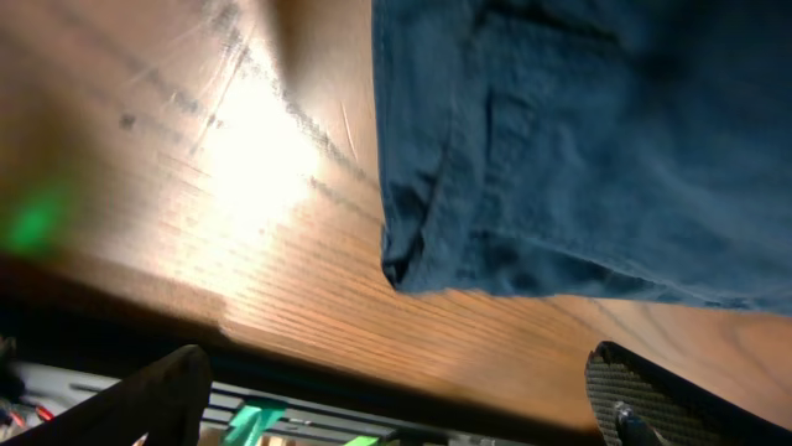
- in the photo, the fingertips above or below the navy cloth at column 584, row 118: Below
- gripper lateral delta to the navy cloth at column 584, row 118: 61 millimetres right
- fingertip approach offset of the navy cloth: 62 millimetres
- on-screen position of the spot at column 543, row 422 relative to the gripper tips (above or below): Below
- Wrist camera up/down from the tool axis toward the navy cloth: Up
